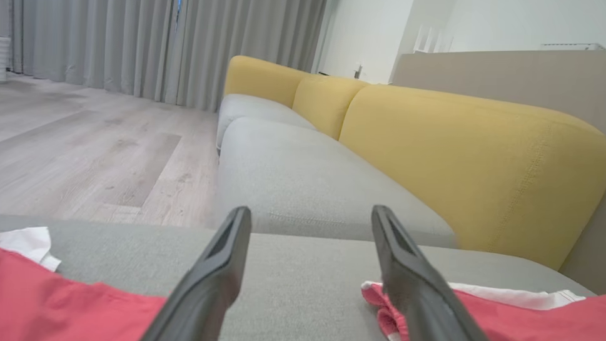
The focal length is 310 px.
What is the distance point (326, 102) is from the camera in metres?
1.956

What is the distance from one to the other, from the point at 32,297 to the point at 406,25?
203.5cm

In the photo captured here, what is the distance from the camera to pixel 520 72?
3.537ft

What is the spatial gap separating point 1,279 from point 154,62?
3.482m

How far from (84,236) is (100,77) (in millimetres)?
3476

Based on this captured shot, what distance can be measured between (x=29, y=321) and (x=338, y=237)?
20.30 inches

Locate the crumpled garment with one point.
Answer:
(3, 315)

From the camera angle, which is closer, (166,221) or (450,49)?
(166,221)

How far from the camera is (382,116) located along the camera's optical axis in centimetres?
132.5

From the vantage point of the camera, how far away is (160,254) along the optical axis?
320mm

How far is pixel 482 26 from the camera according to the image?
1627mm

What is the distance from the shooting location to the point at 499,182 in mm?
725

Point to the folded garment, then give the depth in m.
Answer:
(534,335), 0.259 m

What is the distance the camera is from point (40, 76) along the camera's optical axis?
9.764ft

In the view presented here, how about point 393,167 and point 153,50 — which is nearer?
point 393,167

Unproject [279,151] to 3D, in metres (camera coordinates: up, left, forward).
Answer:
(0.056, 0.070, 0.941)

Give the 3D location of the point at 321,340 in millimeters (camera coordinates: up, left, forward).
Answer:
(-143, -15, 248)

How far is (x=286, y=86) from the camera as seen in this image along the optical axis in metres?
2.730

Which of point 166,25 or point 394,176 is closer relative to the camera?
point 394,176
